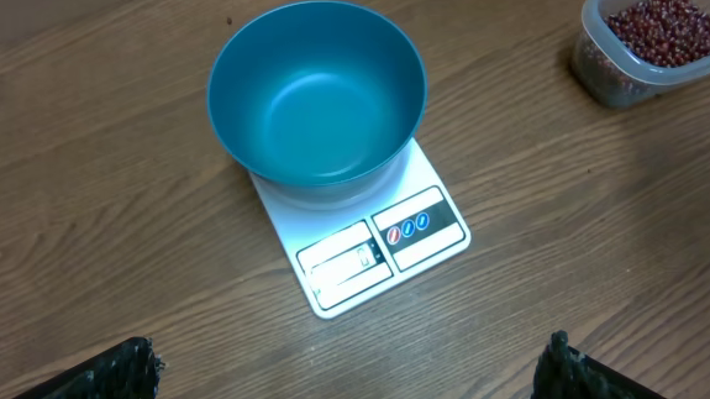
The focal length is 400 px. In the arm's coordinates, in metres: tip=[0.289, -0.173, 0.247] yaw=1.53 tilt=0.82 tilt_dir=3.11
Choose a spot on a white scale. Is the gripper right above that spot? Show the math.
White scale: at (380, 248)
Where the gripper would land: (351, 370)
Offset right in the image ≈ 0.024 m
Offset up in the image ≈ 0.098 m
Image right, in the arm's axes = (cos(yaw), sin(yaw)) = (cos(1.53), sin(1.53)) = (0.041, 0.999)
Image up, in the arm's axes = (-sin(yaw), cos(yaw)) = (-0.999, 0.041)
Move = offset right × image right + offset up × image up = 0.024 × (0.041, 0.999) + 0.098 × (-0.999, 0.041) = (-0.097, 0.028) m
Goal = tip + move = (0.289, -0.173) + (-0.097, 0.028) = (0.192, -0.145) m
Length of the move = √((-0.097)² + 0.028²) = 0.101 m
Lined up (within 0.02 m)? 0.101 ≥ 0.02, so no
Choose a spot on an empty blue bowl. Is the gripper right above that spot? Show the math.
Empty blue bowl: at (315, 96)
Where the gripper would land: (351, 370)
Offset right in the image ≈ -0.036 m
Offset up in the image ≈ 0.235 m
Image right, in the arm's axes = (cos(yaw), sin(yaw)) = (cos(1.53), sin(1.53)) = (0.041, 0.999)
Image up, in the arm's axes = (-sin(yaw), cos(yaw)) = (-0.999, 0.041)
Move = offset right × image right + offset up × image up = -0.036 × (0.041, 0.999) + 0.235 × (-0.999, 0.041) = (-0.236, -0.026) m
Goal = tip + move = (0.289, -0.173) + (-0.236, -0.026) = (0.053, -0.199) m
Length of the move = √((-0.236)² + (-0.026)²) = 0.237 m
Lined up (within 0.02 m)? 0.237 ≥ 0.02, so no
